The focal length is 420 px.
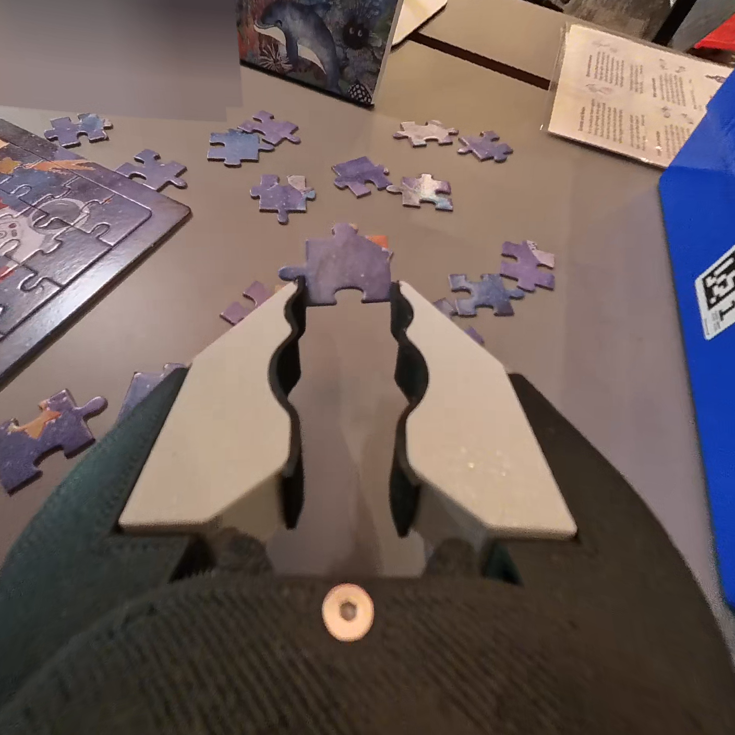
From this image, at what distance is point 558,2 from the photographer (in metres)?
2.130

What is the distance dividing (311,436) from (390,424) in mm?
34

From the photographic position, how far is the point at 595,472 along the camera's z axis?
0.247 ft

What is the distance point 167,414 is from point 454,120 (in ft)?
1.026

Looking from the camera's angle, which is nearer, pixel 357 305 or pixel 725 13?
pixel 357 305

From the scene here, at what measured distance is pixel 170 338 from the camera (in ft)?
0.621

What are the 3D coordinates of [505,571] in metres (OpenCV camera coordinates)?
(0.020, 0.030, 0.067)

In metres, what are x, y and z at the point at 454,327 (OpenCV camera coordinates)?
(0.022, -0.011, 0.108)

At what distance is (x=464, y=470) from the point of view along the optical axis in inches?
2.93

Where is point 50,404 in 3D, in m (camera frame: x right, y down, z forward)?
(-0.129, 0.014, 0.168)

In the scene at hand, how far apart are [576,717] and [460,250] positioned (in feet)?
0.726

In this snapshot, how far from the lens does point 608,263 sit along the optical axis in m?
0.250

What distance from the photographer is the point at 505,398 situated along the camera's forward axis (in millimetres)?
88

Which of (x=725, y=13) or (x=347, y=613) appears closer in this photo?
(x=347, y=613)

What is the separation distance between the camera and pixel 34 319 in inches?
7.18

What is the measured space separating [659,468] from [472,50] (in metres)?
0.373

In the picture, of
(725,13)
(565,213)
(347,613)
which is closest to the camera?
(347,613)

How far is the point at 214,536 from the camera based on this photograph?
6.5 cm

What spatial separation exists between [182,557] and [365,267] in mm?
109

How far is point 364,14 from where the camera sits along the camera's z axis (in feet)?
0.851

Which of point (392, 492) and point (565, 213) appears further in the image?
point (565, 213)

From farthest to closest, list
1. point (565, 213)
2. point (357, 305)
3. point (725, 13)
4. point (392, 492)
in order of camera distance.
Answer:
1. point (725, 13)
2. point (565, 213)
3. point (357, 305)
4. point (392, 492)

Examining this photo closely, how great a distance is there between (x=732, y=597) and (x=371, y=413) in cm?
14.5
